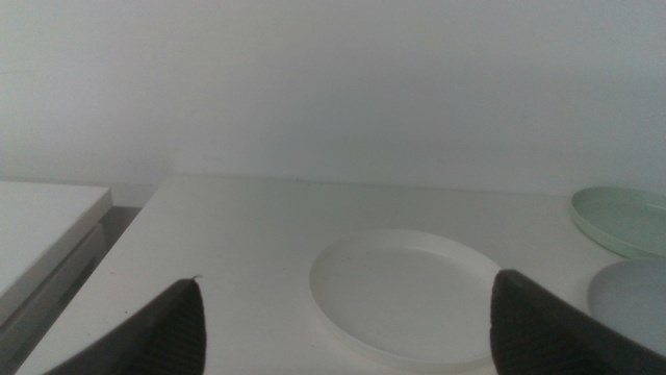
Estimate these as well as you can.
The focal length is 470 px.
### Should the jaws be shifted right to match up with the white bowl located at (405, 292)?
Yep

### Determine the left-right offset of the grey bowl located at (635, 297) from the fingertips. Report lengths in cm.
28.7 cm right

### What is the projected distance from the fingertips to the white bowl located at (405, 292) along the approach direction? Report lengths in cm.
27.6 cm

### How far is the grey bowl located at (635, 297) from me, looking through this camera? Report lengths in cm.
45.5 cm

